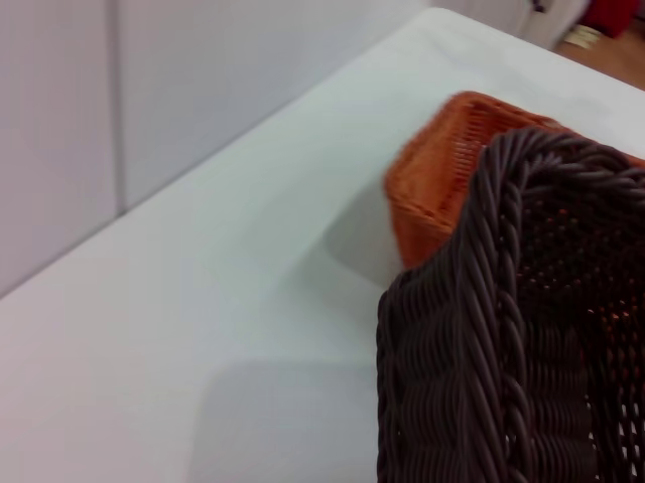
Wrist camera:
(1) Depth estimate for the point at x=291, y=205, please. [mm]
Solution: It's 559 mm away.
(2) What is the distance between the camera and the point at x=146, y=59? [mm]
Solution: I'd say 436 mm.
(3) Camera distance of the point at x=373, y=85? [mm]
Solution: Somewhere near 725 mm.
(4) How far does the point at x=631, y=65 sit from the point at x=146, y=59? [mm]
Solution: Close to 2608 mm.
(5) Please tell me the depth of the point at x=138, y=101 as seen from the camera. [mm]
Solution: Looks like 452 mm.
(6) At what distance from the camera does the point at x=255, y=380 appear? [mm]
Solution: Approximately 428 mm.
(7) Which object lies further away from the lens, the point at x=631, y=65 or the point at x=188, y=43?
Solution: I'd go with the point at x=631, y=65.
